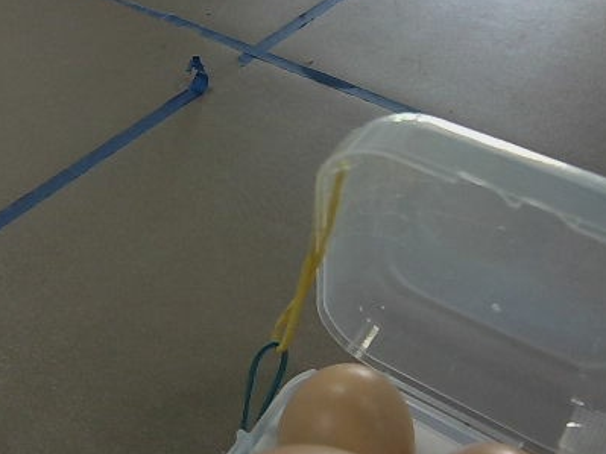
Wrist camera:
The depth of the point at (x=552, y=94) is 0.453 meters.
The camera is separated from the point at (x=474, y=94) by 0.448 meters.
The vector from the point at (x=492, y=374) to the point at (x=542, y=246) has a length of 0.057 meters.
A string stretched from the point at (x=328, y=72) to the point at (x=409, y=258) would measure 0.271 meters.
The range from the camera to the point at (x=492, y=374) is 0.226 meters.
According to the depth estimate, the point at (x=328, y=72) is 0.460 meters from the camera.
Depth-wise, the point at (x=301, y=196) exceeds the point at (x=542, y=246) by 0.180 meters.
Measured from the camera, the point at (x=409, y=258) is 0.213 meters away.
